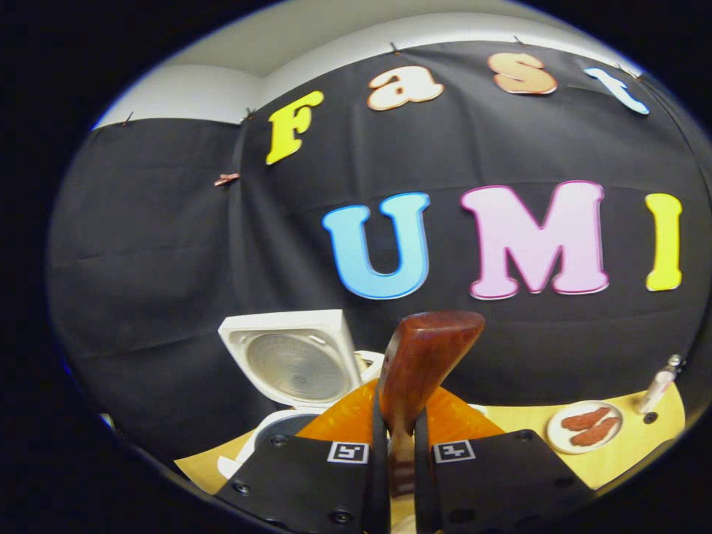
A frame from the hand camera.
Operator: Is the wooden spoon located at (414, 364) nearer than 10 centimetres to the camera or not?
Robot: yes
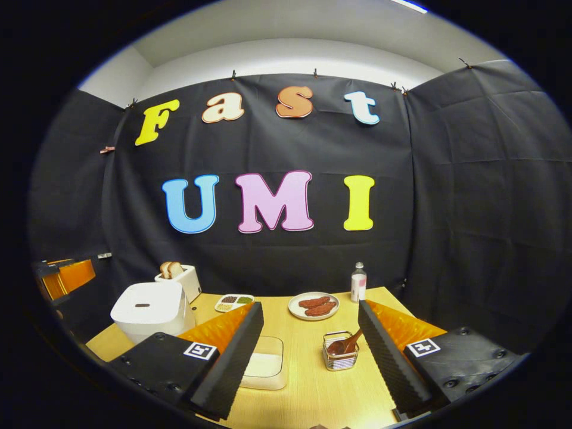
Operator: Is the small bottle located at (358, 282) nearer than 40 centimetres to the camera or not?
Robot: no
